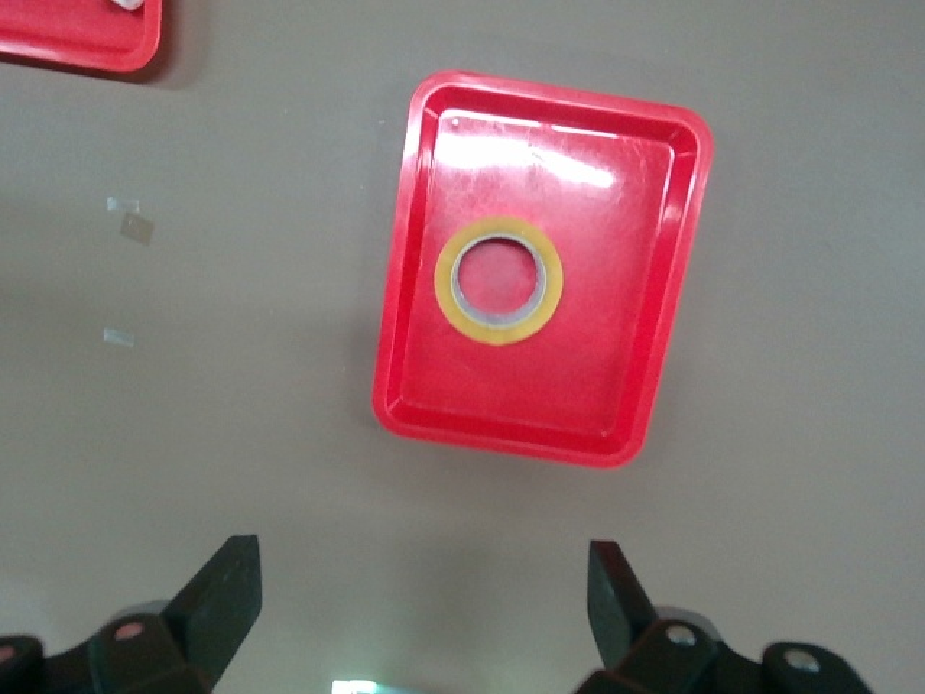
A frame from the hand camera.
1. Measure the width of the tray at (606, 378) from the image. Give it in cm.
26.7 cm
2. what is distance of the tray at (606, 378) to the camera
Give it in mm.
553 mm.
